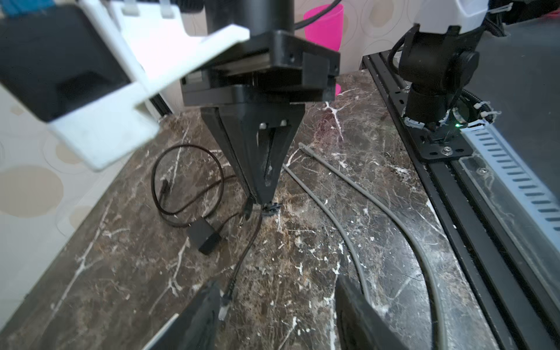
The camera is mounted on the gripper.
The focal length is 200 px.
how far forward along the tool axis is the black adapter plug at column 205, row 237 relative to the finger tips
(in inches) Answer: About 7.0 in.
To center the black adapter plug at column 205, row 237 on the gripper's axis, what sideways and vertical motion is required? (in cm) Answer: You'd move 11.0 cm to the left and 13.5 cm down.
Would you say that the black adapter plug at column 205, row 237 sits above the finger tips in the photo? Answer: Yes.
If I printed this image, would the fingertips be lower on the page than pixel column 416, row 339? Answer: No.
